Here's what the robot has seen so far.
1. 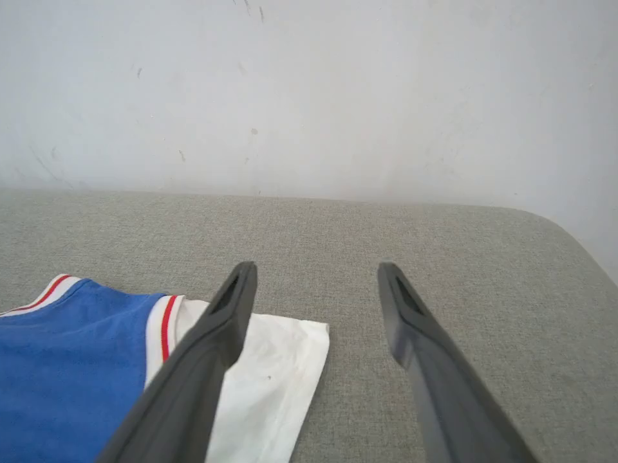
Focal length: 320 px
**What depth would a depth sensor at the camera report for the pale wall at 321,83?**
432 millimeters

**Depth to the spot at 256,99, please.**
453 millimeters

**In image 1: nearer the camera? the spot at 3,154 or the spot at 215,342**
the spot at 215,342

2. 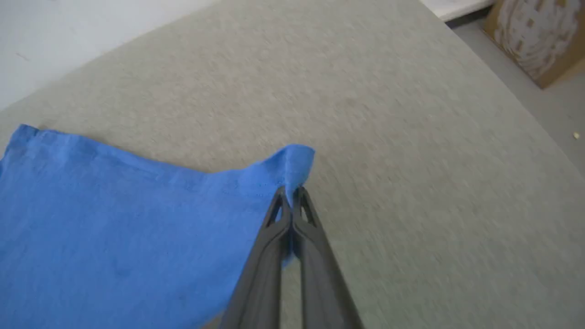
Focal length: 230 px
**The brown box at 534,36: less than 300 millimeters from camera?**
no

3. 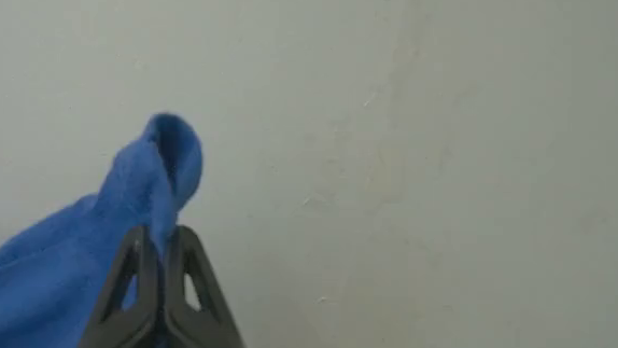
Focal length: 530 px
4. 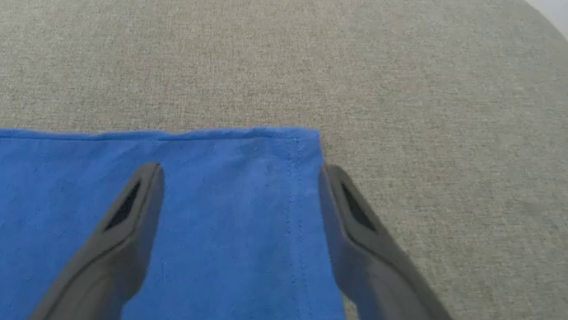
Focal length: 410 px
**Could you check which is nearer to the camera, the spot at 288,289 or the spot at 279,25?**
the spot at 288,289

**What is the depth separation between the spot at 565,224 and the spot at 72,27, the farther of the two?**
34 millimeters

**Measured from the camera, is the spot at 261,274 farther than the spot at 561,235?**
no

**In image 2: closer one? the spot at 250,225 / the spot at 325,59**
the spot at 250,225

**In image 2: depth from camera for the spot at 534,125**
172 millimeters

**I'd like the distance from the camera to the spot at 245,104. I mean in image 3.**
247 millimeters

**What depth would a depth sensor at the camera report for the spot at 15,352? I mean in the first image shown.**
232 millimeters

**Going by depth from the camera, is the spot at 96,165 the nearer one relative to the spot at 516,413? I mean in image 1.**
no

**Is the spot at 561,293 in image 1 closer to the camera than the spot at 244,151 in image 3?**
no

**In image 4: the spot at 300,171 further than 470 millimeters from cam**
no

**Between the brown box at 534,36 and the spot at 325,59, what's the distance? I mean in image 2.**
634 millimeters

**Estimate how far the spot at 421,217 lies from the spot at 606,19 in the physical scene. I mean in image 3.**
119 millimeters

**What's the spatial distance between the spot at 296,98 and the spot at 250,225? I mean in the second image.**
114 millimeters

